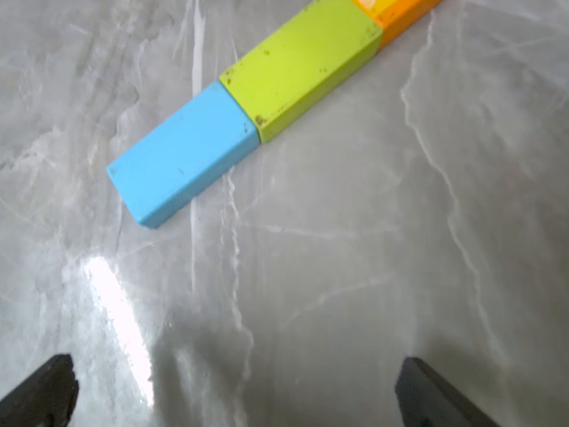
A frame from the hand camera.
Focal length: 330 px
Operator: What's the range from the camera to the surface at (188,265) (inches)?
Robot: Approximately 5.1 inches.
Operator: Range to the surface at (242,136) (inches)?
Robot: Approximately 4.9 inches.
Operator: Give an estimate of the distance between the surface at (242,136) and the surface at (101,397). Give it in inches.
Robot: Approximately 4.2 inches.
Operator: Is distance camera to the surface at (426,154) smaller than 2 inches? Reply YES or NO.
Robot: NO.
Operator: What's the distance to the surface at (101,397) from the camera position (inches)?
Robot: Approximately 4.7 inches.
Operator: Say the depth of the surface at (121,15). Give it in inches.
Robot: Approximately 6.0 inches.
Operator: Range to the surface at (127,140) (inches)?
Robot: Approximately 5.5 inches.
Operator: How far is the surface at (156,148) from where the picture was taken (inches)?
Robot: Approximately 4.9 inches.
